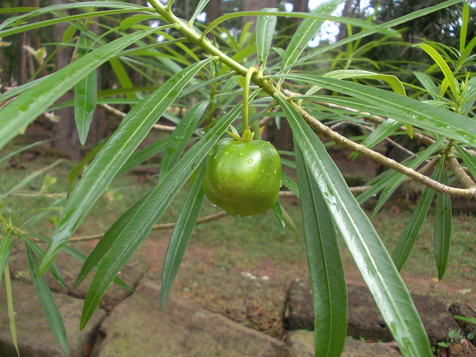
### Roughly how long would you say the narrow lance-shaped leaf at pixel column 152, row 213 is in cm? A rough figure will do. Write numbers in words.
Fourteen centimetres

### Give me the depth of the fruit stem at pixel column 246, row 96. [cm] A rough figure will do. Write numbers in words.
Seventeen centimetres

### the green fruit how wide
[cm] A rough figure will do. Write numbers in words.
Four centimetres

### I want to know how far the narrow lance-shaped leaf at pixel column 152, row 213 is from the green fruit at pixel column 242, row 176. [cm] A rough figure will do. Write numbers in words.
Five centimetres

